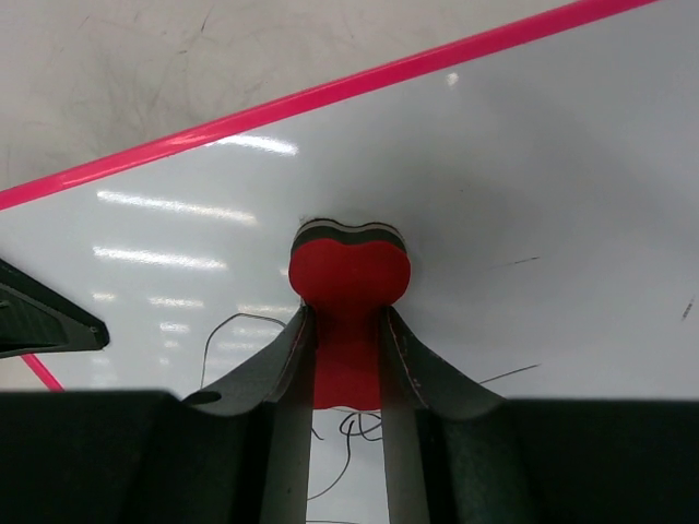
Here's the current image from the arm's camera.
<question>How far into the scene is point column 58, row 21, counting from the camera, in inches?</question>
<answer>Around 15.9 inches.</answer>
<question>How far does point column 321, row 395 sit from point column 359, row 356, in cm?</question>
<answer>Roughly 2.4 centimeters.</answer>
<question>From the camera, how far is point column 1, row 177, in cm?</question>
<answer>Maybe 39.9 centimeters.</answer>
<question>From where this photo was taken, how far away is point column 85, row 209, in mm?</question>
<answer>150 millimeters or so.</answer>
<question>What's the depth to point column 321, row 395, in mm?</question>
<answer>I'd say 161 millimeters.</answer>
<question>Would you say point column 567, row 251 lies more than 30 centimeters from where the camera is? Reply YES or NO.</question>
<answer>NO</answer>
